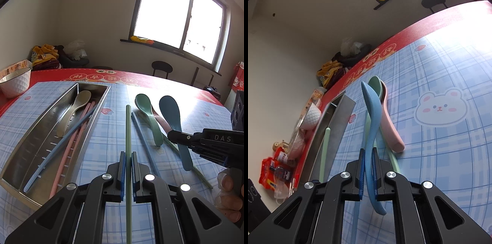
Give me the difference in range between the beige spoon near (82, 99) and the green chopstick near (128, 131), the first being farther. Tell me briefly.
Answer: Just about 12.9 cm.
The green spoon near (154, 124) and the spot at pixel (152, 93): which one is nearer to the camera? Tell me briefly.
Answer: The green spoon near (154, 124), it seems.
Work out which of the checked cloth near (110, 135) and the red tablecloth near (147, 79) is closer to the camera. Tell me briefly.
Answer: Going with the checked cloth.
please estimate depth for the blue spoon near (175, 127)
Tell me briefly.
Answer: Its depth is about 18.6 cm.
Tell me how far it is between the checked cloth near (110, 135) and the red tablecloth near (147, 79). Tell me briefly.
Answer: I get 42.2 cm.
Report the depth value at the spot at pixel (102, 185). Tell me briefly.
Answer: Somewhere near 6.8 cm.
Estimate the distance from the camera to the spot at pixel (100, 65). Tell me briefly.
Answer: 115.9 cm from the camera.
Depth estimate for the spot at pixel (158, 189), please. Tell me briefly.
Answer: I'd estimate 6.1 cm.
